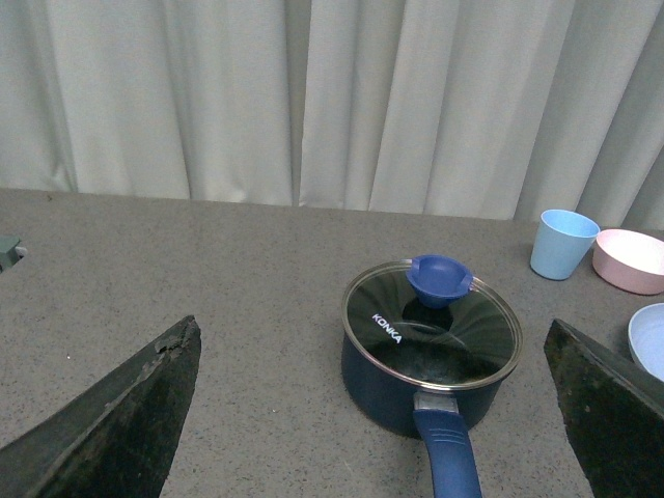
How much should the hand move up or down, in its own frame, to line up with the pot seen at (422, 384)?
Down 0.179 m.
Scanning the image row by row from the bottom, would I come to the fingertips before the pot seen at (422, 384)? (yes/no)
No.
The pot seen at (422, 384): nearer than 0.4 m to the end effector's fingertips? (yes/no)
Yes.
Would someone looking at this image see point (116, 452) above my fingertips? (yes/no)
No.
